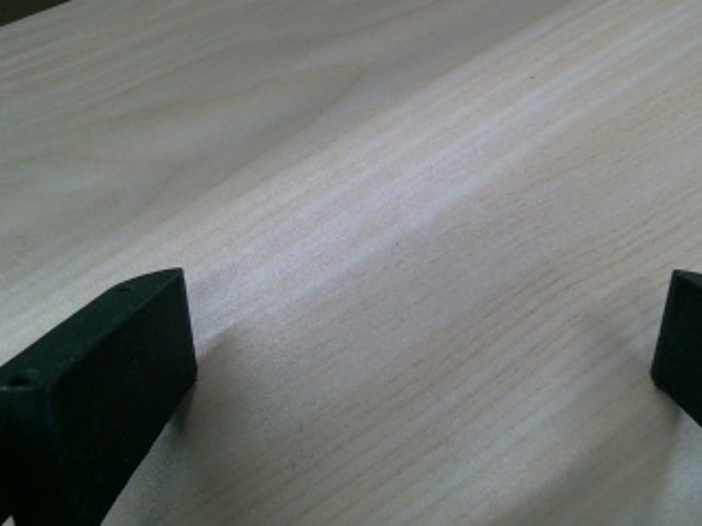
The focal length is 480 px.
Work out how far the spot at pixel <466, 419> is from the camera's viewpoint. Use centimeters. 13.0
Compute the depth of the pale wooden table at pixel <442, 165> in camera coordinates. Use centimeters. 17.2
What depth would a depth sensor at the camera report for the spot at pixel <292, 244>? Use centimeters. 16.1
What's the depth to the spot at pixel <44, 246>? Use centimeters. 17.1
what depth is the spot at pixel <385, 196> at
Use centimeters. 16.7
